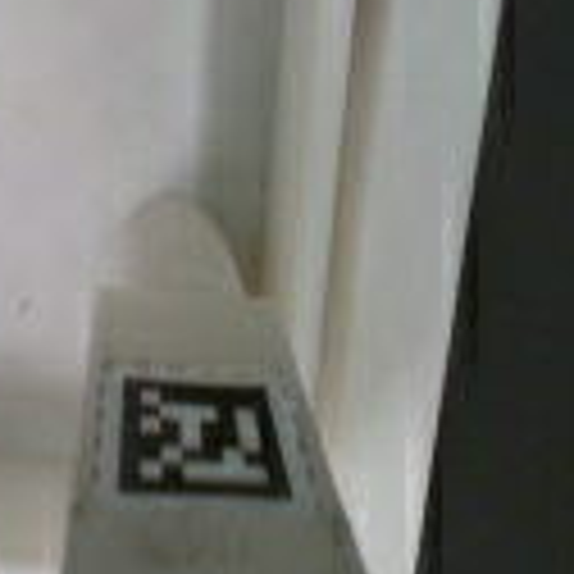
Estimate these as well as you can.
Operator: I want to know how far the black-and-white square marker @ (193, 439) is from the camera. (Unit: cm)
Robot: 9.2
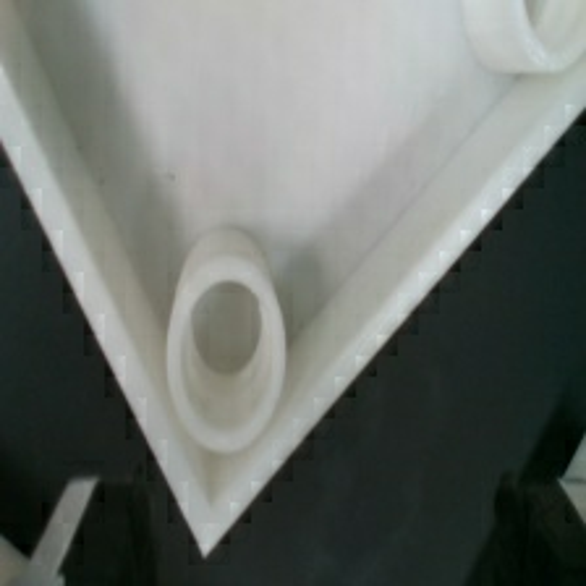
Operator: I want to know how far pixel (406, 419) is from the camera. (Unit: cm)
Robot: 16.5
